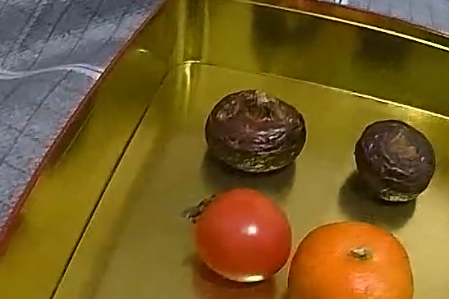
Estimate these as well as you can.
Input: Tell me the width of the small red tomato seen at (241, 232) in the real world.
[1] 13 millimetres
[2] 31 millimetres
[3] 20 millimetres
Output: 2
